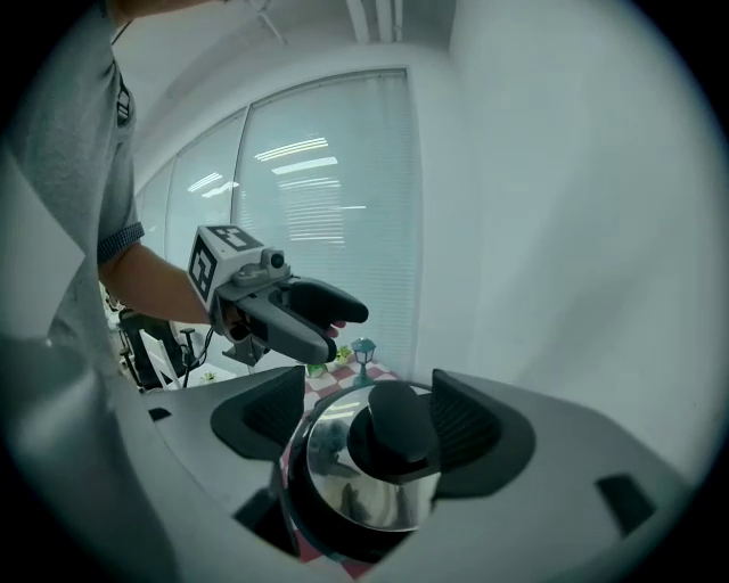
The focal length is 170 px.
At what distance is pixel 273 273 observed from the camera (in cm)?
18.6

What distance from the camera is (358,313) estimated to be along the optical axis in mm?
199

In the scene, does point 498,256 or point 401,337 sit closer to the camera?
point 498,256

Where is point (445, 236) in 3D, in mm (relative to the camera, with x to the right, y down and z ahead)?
(348, -226, 693)

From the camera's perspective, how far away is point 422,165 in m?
0.66

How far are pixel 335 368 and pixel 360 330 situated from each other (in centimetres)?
24.3

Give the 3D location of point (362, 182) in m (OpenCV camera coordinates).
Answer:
(-0.012, -0.496, 0.738)

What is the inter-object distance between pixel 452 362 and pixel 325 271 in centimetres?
77.8

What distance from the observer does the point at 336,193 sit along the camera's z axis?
0.76 m

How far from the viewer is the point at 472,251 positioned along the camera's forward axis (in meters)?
0.68

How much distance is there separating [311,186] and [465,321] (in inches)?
39.14

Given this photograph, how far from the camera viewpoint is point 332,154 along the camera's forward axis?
0.74 meters

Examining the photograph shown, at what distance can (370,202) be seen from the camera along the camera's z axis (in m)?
0.75

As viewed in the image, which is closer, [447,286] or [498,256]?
[498,256]

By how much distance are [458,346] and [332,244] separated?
784 mm

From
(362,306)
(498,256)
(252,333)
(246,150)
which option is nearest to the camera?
(252,333)

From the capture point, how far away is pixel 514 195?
41.6cm

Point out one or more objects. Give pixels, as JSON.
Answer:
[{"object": "lid handle", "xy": [395, 438]}]
